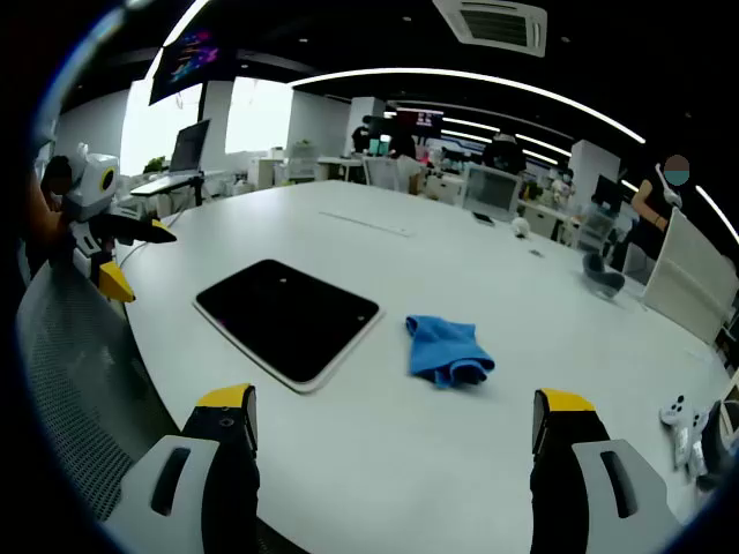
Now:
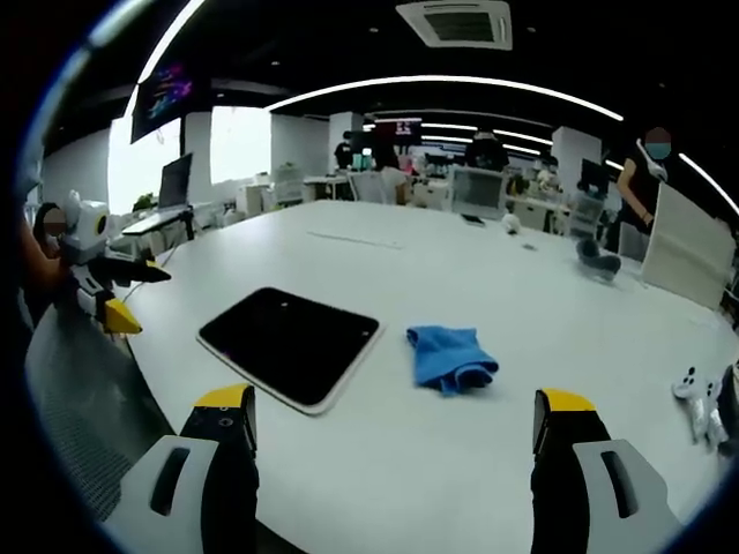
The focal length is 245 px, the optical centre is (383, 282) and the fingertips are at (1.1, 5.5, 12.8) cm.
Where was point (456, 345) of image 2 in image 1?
[454, 338]
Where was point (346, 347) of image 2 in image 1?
[343, 328]
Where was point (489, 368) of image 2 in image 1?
[484, 365]
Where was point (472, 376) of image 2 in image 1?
[467, 372]
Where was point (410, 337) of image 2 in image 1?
[409, 325]
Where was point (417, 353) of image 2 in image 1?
[414, 342]
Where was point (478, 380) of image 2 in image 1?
[472, 376]
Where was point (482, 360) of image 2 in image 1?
[478, 357]
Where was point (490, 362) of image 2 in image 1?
[486, 360]
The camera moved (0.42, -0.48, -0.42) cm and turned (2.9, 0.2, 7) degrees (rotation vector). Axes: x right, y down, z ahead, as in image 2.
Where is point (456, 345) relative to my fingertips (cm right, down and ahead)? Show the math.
In image 1: (454, 338)
Lens distortion: small
Corrected for the turn = (454, 338) rotated by (-2.9, -0.2, -7) degrees = (461, 342)
Disparity in x = 461 - 456 = 5 px, too small to triangulate
Depth by eye ≈ 26.2 cm
Right of the camera ≈ 8.2 cm
Down from the camera ≈ 7.1 cm
Offset = (right, down, depth) - fingertips = (8.2, 7.1, 26.2) - (1.1, 5.5, 12.8) = (7.1, 1.6, 13.4) cm
Would closing now pinch that exact spot? no
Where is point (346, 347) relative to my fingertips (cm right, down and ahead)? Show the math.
In image 1: (343, 328)
Lens distortion: small
Corrected for the turn = (343, 328) rotated by (-2.9, -0.2, -7) degrees = (348, 346)
Disparity in x = 348 - 346 = 2 px, too small to triangulate
Depth by eye ≈ 27.6 cm
Right of the camera ≈ -4.3 cm
Down from the camera ≈ 7.7 cm
Offset = (right, down, depth) - fingertips = (-4.3, 7.7, 27.6) - (1.1, 5.5, 12.8) = (-5.4, 2.2, 14.8) cm
Would closing now pinch that exact spot? no
